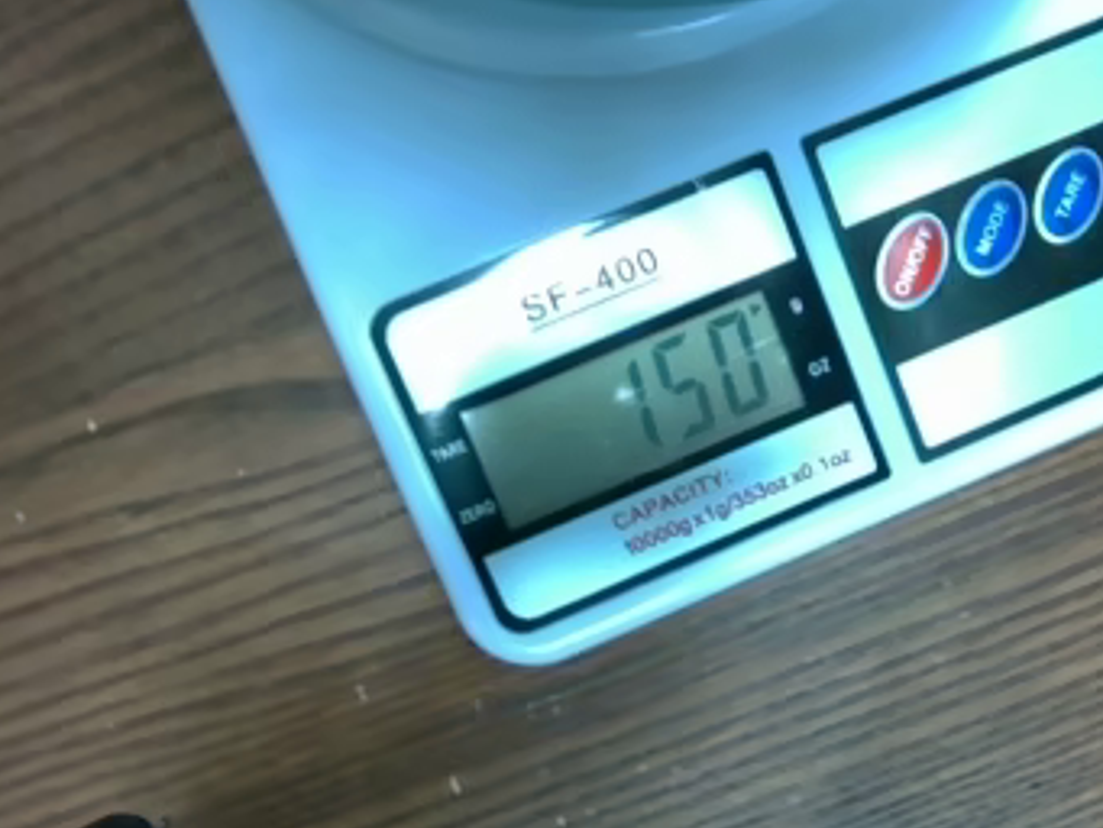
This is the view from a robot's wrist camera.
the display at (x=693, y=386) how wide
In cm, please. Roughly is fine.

2 cm

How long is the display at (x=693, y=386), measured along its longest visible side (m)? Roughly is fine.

0.05 m

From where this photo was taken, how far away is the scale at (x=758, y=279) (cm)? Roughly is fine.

17 cm

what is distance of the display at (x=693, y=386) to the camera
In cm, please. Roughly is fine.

17 cm

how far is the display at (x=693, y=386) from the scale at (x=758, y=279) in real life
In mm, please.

20 mm

